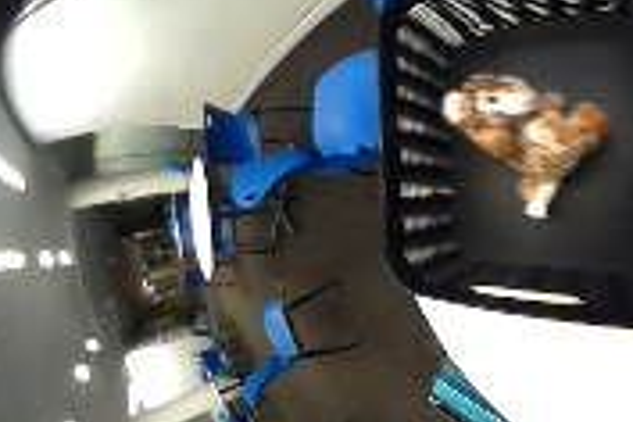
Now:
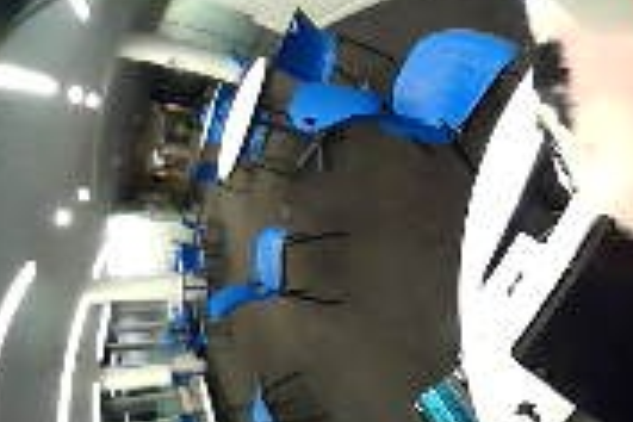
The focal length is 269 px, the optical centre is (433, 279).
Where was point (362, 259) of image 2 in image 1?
[360, 295]
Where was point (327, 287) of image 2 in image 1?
[341, 335]
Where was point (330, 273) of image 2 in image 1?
[339, 322]
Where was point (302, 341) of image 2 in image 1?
[340, 393]
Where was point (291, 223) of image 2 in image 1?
[286, 293]
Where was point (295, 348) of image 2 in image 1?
[337, 403]
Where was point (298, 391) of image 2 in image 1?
out of view
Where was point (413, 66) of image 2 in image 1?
[322, 106]
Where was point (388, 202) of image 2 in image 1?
[359, 235]
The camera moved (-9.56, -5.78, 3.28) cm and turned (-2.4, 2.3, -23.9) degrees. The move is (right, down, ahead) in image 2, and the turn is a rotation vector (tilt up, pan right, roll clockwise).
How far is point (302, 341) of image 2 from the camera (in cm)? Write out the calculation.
Match in image 1: (340, 393)
Lens distortion: too large to triangulate
Depth by eye ≈ 230.8 cm
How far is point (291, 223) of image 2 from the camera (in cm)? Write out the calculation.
Match in image 1: (286, 293)
Lens distortion: too large to triangulate
Depth by eye ≈ 249.8 cm
